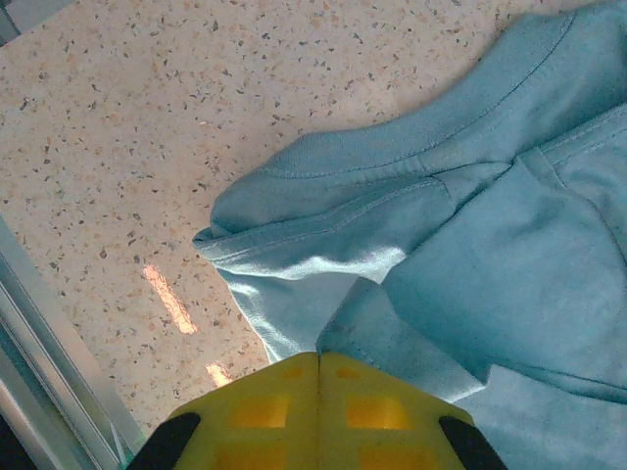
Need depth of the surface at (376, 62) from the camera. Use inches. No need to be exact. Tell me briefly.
Approximately 7 in.
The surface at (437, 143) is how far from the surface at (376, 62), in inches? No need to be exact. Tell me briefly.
It comes to 2 in.
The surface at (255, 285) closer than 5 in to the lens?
No.
